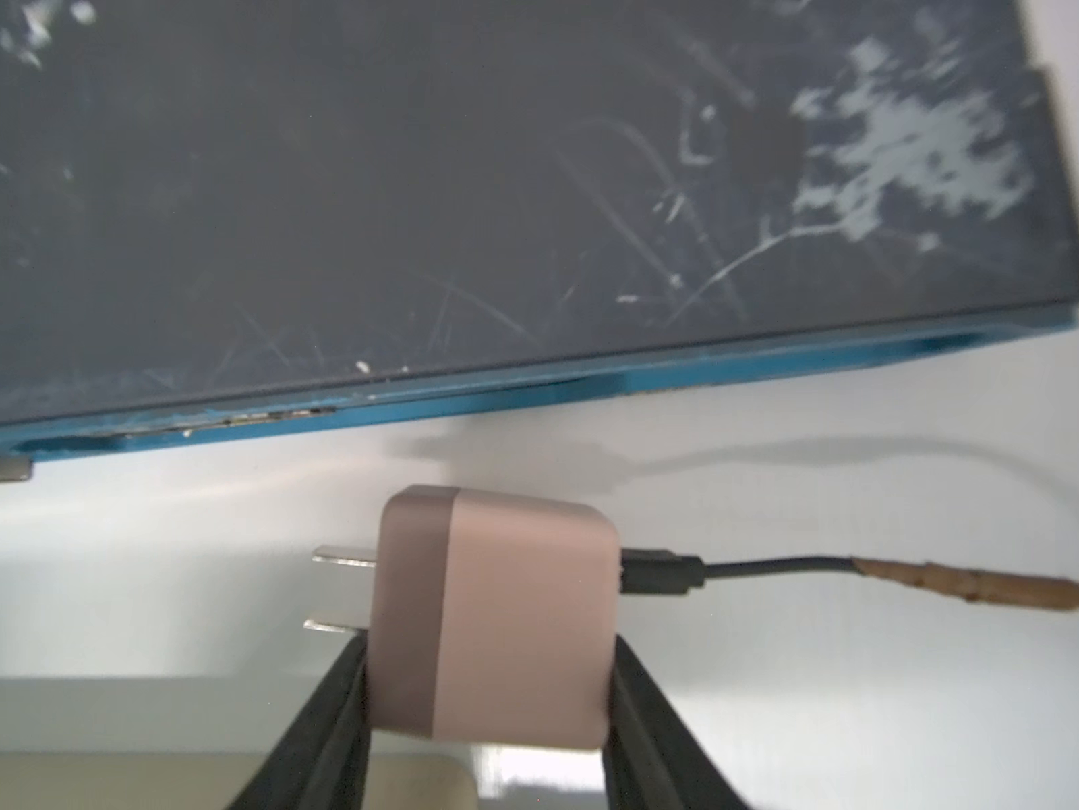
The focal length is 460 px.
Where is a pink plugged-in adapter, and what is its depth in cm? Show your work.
Location: (496, 578)
Endpoints: (371, 607), (615, 627)
Span in pixels = sqrt((615 - 371)**2 + (627 - 607)**2) = 245 px
Physical span ~ 4.4 cm
Distance = focal length * physical span / span in pixels = 460 * 4.4 / 245 = 8.3 cm
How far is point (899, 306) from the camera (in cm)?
8.1
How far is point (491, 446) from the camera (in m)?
0.126
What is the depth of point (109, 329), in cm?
8.9
